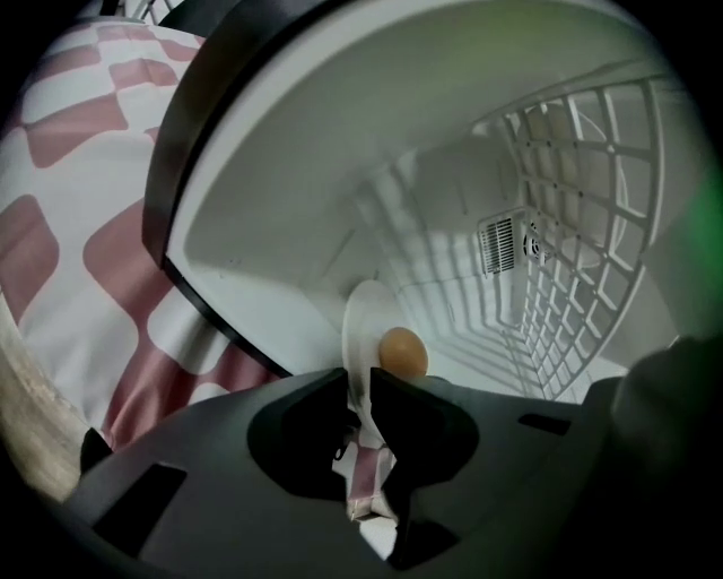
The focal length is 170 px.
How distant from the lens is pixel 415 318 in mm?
318

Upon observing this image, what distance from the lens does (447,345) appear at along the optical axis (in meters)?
0.319

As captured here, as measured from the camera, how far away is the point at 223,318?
65mm

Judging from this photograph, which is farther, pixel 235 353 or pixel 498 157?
pixel 498 157

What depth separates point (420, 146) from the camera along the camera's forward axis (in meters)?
0.152

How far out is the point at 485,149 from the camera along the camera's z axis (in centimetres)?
13.8

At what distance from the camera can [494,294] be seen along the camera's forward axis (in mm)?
253

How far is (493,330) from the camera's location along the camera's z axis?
284mm

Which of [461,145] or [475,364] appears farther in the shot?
[475,364]

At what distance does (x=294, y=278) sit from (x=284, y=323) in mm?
27

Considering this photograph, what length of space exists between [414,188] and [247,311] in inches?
8.33

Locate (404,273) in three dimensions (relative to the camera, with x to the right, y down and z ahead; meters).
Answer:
(0.070, -0.024, 0.264)

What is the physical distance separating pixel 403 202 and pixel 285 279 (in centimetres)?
17.9

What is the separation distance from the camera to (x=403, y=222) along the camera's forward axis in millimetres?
216

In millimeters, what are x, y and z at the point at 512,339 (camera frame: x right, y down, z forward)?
(283, 97, 248)

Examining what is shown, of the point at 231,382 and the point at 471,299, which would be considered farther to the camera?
the point at 471,299

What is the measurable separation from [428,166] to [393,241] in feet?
0.351
